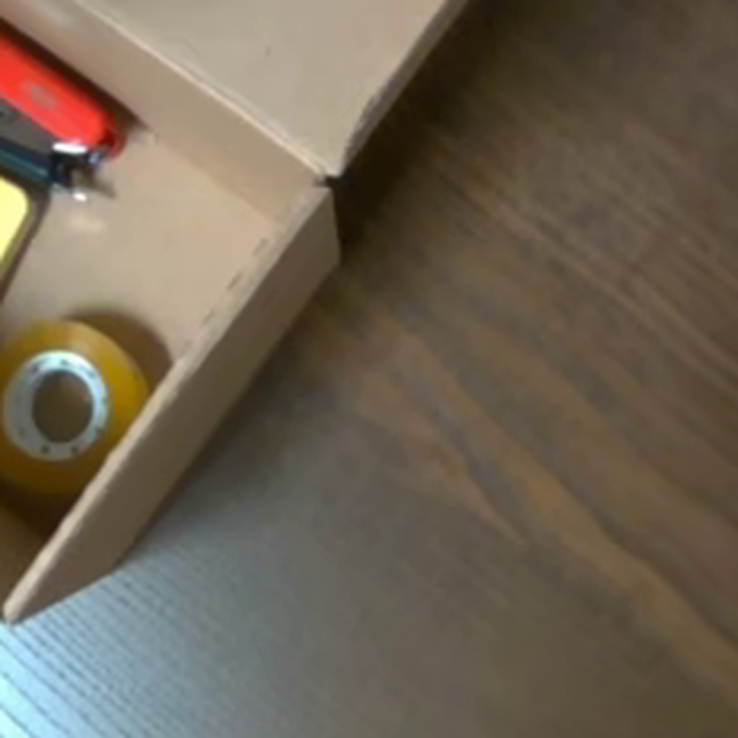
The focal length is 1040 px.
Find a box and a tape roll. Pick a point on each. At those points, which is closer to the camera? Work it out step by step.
Box: pixel (252, 33), depth ≈ 23.8 cm
Tape roll: pixel (62, 351), depth ≈ 33.3 cm
Comparison: 23.8 < 33.3
Closer: box
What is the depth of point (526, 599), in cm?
33.7
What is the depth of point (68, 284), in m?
0.35
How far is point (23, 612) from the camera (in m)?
0.26
